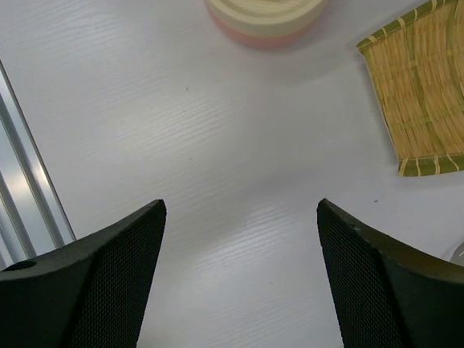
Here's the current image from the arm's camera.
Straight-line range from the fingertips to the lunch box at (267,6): seventeen centimetres.
